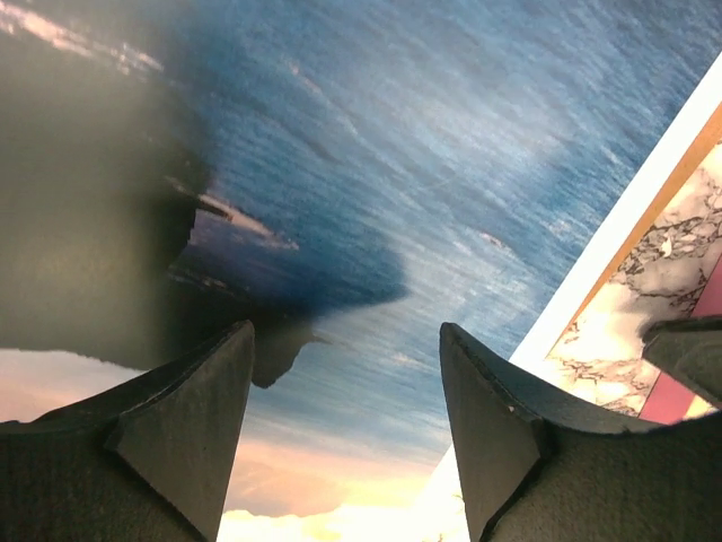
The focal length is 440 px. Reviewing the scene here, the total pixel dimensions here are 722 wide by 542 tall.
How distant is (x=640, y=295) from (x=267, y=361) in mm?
173

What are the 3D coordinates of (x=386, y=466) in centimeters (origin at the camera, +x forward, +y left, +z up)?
(19.6, -1.0, -8.5)

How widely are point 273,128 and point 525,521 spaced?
0.113 metres

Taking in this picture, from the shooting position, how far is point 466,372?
10.8 cm

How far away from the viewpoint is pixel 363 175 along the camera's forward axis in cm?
14.1

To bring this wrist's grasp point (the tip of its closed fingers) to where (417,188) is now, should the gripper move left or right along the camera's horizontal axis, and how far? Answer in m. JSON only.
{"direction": "right", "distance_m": 0.025}

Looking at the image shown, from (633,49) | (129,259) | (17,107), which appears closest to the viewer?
(17,107)

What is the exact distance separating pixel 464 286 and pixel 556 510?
112mm

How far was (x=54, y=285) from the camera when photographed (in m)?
0.127

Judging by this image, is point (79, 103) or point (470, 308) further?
point (470, 308)

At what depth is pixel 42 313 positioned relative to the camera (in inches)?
5.09

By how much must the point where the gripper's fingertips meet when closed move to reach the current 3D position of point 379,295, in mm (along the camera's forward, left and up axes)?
(11, -12, 12)

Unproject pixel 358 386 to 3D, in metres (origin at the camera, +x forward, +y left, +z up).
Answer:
(0.174, 0.003, -0.043)

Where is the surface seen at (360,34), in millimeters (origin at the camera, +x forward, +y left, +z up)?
(125, 1, 69)

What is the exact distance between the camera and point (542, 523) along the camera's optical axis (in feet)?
0.223

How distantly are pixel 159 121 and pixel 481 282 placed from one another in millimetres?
122

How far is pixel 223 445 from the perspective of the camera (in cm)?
11.7

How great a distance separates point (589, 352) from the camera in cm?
21.2

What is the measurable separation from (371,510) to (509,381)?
0.145m

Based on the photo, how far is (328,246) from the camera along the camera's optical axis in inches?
5.79

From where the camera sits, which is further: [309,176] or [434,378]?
[434,378]

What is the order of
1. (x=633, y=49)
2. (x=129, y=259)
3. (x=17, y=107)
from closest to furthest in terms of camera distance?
(x=17, y=107), (x=129, y=259), (x=633, y=49)

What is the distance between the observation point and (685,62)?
15.9 centimetres

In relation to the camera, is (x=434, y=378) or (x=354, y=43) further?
(x=434, y=378)

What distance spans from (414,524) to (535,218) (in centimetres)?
16.0

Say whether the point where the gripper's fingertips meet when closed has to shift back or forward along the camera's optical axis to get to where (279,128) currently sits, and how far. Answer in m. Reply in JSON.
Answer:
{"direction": "back", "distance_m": 0.021}

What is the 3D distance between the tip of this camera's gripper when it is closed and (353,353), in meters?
0.021
